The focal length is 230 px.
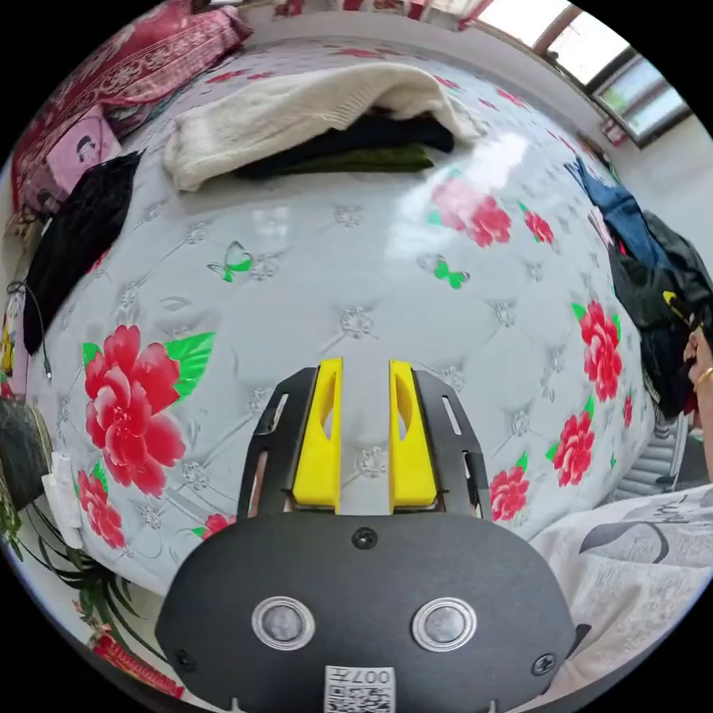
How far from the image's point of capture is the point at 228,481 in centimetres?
17.2

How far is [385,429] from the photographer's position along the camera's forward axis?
7.51 inches

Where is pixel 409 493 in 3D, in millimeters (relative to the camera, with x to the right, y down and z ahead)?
(16, 42, 61)

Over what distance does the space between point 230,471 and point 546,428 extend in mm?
345

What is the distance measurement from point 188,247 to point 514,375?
0.407 m

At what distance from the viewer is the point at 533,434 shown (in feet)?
0.663

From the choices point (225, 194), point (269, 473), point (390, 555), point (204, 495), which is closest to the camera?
point (390, 555)

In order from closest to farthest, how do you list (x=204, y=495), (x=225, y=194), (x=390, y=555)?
(x=390, y=555) → (x=204, y=495) → (x=225, y=194)

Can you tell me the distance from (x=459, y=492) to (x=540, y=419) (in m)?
0.234

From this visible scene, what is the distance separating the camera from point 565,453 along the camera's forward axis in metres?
0.203

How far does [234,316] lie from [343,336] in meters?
0.109

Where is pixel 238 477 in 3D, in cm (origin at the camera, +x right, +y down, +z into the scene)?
(-10.8, 10.8, 17.4)

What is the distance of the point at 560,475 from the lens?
199 mm

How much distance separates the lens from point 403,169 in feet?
0.860

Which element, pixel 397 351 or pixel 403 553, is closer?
pixel 403 553

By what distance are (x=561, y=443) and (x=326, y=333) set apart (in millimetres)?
317

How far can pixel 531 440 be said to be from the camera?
20.1 centimetres

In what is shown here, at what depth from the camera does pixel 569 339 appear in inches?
8.84

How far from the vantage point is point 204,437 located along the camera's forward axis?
0.178m

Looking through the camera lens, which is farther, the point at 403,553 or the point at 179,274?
the point at 179,274

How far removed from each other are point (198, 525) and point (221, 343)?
0.620 feet

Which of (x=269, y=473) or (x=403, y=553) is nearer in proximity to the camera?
(x=403, y=553)

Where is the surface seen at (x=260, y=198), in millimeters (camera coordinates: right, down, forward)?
(-126, -203, 238)
